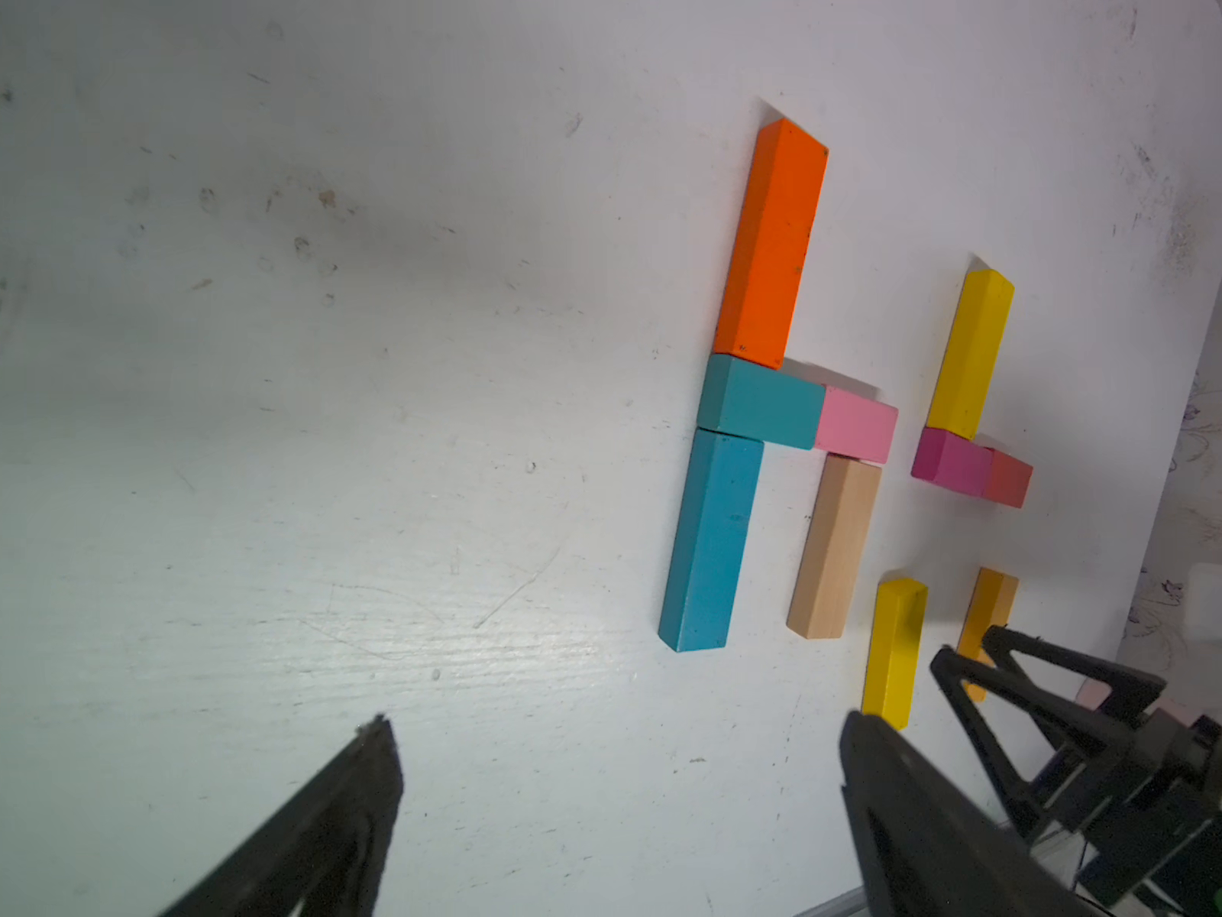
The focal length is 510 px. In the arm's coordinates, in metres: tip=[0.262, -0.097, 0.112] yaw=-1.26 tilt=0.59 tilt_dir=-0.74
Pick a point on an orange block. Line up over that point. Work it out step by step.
Orange block: pixel (783, 192)
Where the gripper would land: (485, 553)
Offset right in the image ≈ 0.124 m
Offset up in the image ≈ 0.125 m
Image right, in the arm's axes = (cos(yaw), sin(yaw)) = (cos(-1.26), sin(-1.26)) = (0.306, -0.952)
Image up, in the arm's axes = (-sin(yaw), cos(yaw)) = (0.952, 0.306)
Move = offset right × image right + offset up × image up = 0.124 × (0.306, -0.952) + 0.125 × (0.952, 0.306) = (0.157, -0.080) m
New position = tip + move = (0.262, -0.097) + (0.157, -0.080) = (0.419, -0.177) m
Distance to move = √(0.157² + (-0.080)²) = 0.176 m
Lined up before moving (within 0.02 m)? 0.176 ≥ 0.02, so no
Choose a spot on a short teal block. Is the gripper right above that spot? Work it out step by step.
Short teal block: pixel (757, 403)
Where the gripper would land: (485, 553)
Offset right in the image ≈ 0.114 m
Offset up in the image ≈ 0.045 m
Image right, in the arm's axes = (cos(yaw), sin(yaw)) = (cos(-1.26), sin(-1.26)) = (0.306, -0.952)
Image up, in the arm's axes = (-sin(yaw), cos(yaw)) = (0.952, 0.306)
Move = offset right × image right + offset up × image up = 0.114 × (0.306, -0.952) + 0.045 × (0.952, 0.306) = (0.078, -0.095) m
New position = tip + move = (0.262, -0.097) + (0.078, -0.095) = (0.340, -0.192) m
Distance to move = √(0.078² + (-0.095)²) = 0.123 m
Lined up (within 0.02 m)? 0.123 ≥ 0.02, so no
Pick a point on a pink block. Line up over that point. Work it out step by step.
Pink block: pixel (859, 422)
Where the gripper would land: (485, 553)
Offset right in the image ≈ 0.184 m
Offset up in the image ≈ 0.032 m
Image right, in the arm's axes = (cos(yaw), sin(yaw)) = (cos(-1.26), sin(-1.26)) = (0.306, -0.952)
Image up, in the arm's axes = (-sin(yaw), cos(yaw)) = (0.952, 0.306)
Move = offset right × image right + offset up × image up = 0.184 × (0.306, -0.952) + 0.032 × (0.952, 0.306) = (0.087, -0.165) m
New position = tip + move = (0.262, -0.097) + (0.087, -0.165) = (0.349, -0.262) m
Distance to move = √(0.087² + (-0.165)²) = 0.187 m
Lined up before moving (within 0.02 m)? 0.187 ≥ 0.02, so no
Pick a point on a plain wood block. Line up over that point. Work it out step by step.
Plain wood block: pixel (848, 479)
Where the gripper would land: (485, 553)
Offset right in the image ≈ 0.179 m
Offset up in the image ≈ 0.005 m
Image right, in the arm's axes = (cos(yaw), sin(yaw)) = (cos(-1.26), sin(-1.26)) = (0.306, -0.952)
Image up, in the arm's axes = (-sin(yaw), cos(yaw)) = (0.952, 0.306)
Move = offset right × image right + offset up × image up = 0.179 × (0.306, -0.952) + 0.005 × (0.952, 0.306) = (0.060, -0.169) m
New position = tip + move = (0.262, -0.097) + (0.060, -0.169) = (0.322, -0.266) m
Distance to move = √(0.060² + (-0.169)²) = 0.179 m
Lined up before moving (within 0.02 m)? 0.179 ≥ 0.02, so no
